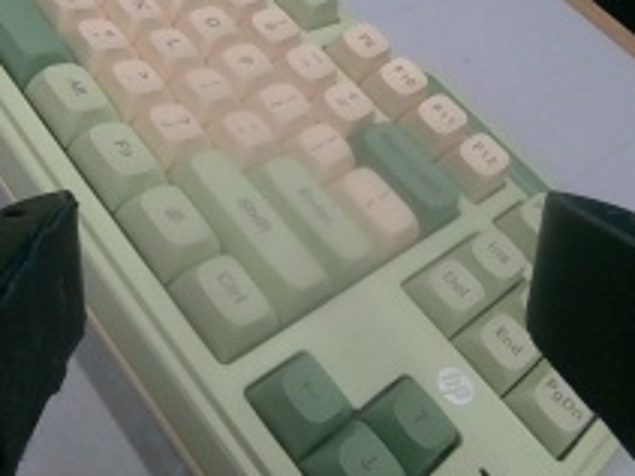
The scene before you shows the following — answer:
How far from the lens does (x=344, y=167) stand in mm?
194

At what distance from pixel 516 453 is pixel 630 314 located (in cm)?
9.1

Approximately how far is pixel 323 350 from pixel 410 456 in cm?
3.1

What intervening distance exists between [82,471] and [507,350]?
108 mm

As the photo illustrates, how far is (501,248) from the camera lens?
19.3 cm

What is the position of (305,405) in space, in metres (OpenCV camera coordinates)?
(-0.003, 0.036, 0.143)

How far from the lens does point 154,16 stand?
19.7 centimetres

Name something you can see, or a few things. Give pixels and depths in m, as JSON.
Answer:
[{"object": "arrow keys", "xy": [356, 432], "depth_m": 0.143}]

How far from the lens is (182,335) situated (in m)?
0.147

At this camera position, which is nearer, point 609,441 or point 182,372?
point 182,372

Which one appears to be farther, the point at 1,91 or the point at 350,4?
the point at 350,4

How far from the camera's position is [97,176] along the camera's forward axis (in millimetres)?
160

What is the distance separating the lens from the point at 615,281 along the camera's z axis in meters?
0.087

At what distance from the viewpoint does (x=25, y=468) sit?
0.136m

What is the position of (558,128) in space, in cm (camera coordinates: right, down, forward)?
(11.6, -5.3, 32.7)

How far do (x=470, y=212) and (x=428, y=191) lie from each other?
0.066 ft

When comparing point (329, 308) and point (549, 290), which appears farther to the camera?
point (329, 308)

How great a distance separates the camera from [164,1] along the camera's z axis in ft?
0.681
